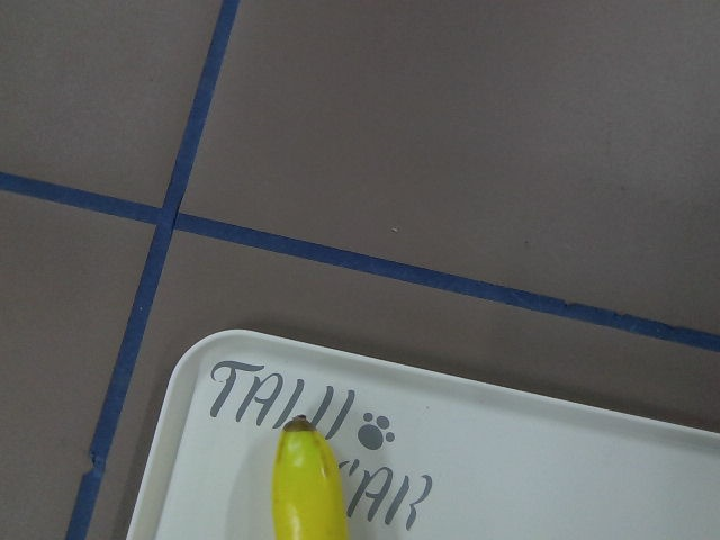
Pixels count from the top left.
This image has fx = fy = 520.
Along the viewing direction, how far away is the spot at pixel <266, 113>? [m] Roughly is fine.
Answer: 0.31 m
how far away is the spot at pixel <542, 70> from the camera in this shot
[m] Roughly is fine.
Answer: 0.33 m
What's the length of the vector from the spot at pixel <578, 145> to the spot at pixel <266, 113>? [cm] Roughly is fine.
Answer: 19 cm
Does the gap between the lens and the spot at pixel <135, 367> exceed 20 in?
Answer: no
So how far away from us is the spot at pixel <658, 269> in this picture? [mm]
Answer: 314 mm
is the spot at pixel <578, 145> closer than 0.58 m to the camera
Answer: yes
